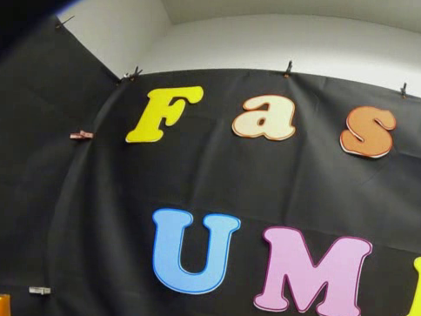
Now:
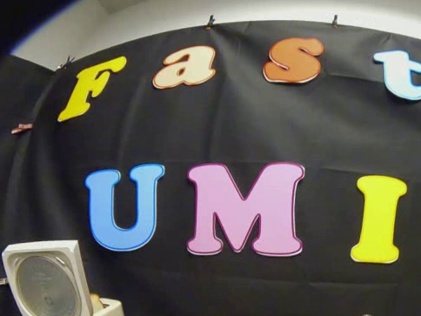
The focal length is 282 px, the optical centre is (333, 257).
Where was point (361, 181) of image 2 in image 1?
[417, 261]
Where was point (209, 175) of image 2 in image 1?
[284, 238]
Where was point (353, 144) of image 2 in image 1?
[413, 225]
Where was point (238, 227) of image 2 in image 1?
[306, 291]
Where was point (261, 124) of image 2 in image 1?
[335, 195]
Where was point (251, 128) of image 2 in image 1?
[326, 197]
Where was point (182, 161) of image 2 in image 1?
[258, 219]
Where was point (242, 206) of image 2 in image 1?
[312, 273]
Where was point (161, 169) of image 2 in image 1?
[237, 222]
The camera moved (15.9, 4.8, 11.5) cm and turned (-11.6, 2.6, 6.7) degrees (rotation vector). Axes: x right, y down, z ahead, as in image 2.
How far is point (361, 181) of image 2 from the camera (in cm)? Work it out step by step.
Match in image 1: (417, 261)
Lens distortion: too large to triangulate
Depth: about 85.9 cm
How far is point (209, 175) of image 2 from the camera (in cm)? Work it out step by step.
Match in image 1: (284, 238)
Lens distortion: too large to triangulate
Depth: about 76.9 cm
